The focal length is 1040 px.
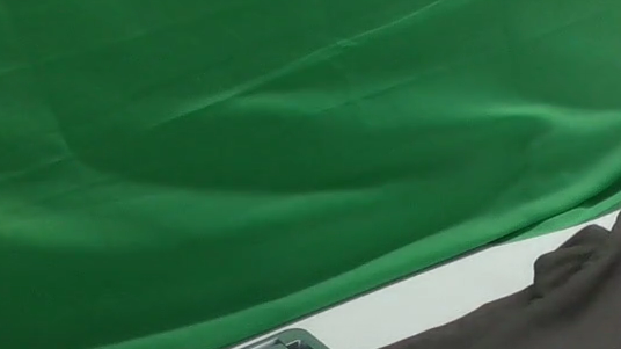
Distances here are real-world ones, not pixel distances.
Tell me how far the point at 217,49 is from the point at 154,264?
5.65 inches

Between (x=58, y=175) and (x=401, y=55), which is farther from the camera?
(x=401, y=55)

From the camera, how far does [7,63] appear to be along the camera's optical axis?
61.9 cm

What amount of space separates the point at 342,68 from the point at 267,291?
16.2cm

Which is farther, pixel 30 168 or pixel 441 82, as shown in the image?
pixel 441 82

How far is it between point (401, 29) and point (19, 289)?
308 mm

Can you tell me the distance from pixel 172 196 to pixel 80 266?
2.83 inches

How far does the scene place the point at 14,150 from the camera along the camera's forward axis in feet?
2.067

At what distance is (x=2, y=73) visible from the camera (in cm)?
61.8

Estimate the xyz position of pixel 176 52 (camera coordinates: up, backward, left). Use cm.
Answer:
(7.4, -66.3, 8.2)

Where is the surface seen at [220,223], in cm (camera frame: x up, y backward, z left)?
(-3.3, -70.1, 5.9)

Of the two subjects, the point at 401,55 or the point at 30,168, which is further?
the point at 401,55

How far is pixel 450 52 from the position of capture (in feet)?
2.499

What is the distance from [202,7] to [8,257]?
0.192m

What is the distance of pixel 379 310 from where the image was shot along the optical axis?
0.733 metres

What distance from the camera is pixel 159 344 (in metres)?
0.693

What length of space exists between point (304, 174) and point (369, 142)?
5.5 cm

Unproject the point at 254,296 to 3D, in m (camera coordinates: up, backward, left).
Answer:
(-0.084, -0.723, 0.039)

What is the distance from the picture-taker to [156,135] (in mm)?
669

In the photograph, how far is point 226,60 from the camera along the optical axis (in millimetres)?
680

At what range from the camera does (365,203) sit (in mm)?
753
